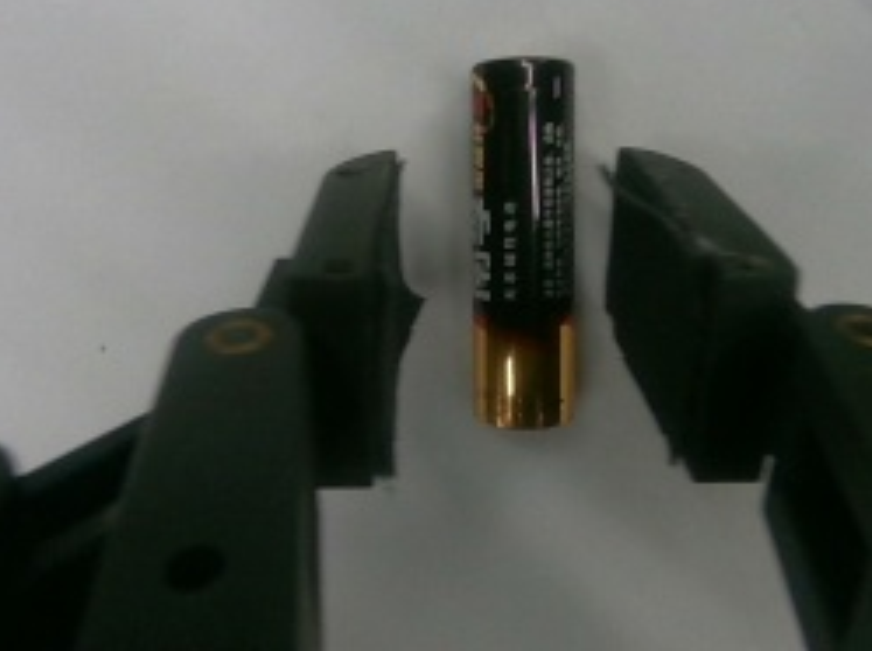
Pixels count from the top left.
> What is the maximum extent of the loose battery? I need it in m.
Approx. 0.05m.
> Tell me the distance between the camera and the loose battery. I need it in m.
Approx. 0.10m.
